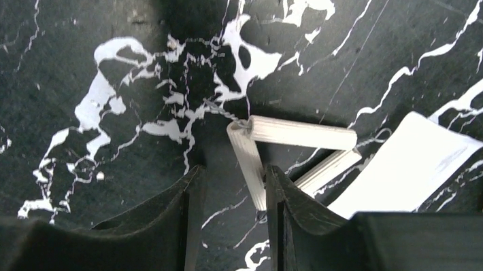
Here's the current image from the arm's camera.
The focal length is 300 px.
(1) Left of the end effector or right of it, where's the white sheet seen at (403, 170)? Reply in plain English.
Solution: To reach the white sheet seen at (403, 170), the hand has to go right.
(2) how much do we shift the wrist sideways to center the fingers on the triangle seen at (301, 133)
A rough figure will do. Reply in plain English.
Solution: Measured sideways from the fingers, the position of the triangle seen at (301, 133) is 3 cm right.
